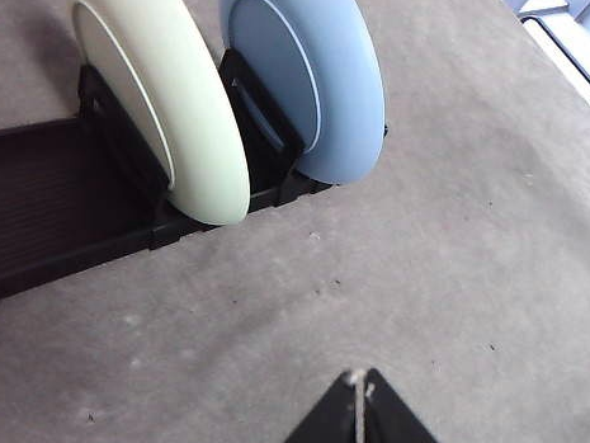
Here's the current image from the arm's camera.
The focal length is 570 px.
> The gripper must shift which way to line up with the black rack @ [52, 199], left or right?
Left
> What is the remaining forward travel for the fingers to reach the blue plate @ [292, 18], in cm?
Approx. 29.6 cm
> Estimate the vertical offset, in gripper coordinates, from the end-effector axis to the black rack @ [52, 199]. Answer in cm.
Down 3.8 cm
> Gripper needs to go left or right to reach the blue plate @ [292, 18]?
Left
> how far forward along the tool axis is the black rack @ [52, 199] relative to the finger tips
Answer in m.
Approx. 0.289 m
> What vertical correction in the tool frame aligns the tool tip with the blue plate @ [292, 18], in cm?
Up 8.1 cm
